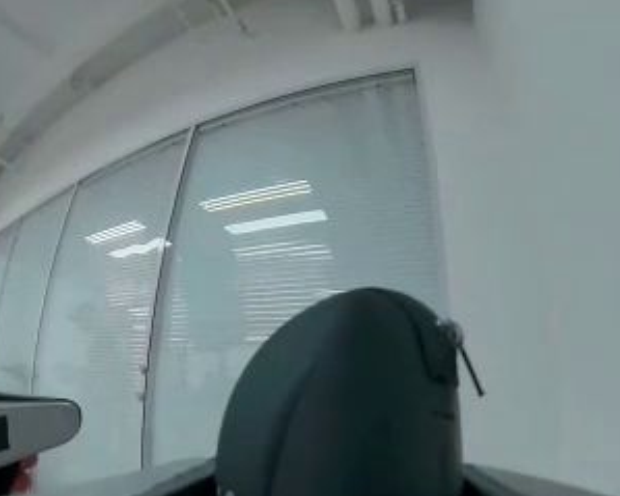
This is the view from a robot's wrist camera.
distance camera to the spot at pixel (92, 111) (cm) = 236
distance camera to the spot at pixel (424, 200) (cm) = 95
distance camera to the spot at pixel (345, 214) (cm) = 104
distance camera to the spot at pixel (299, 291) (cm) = 98
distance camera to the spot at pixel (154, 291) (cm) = 123
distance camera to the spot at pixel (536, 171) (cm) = 72
